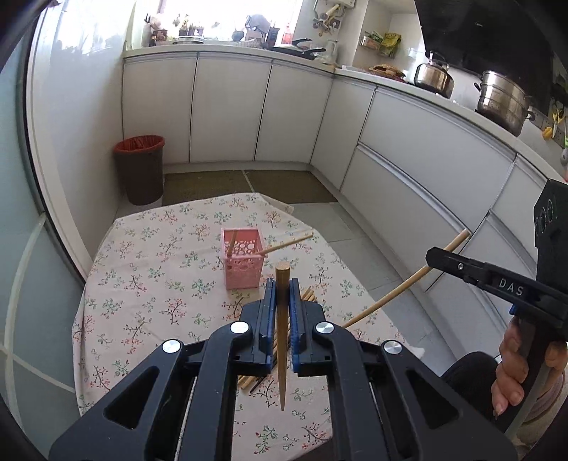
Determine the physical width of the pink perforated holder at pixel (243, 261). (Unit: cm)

6.7 centimeters

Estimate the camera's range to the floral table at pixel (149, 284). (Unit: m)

0.374 meters

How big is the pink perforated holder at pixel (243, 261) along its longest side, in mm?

119 millimeters

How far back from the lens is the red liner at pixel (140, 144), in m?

0.880 meters

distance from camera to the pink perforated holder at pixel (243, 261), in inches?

14.6 inches

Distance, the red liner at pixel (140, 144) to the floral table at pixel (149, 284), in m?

0.886 meters

